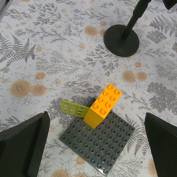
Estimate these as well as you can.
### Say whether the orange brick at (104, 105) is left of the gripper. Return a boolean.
false

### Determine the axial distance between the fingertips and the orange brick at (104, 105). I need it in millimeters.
~92 millimeters

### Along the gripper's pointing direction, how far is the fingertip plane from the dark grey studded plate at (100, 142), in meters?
~0.071 meters

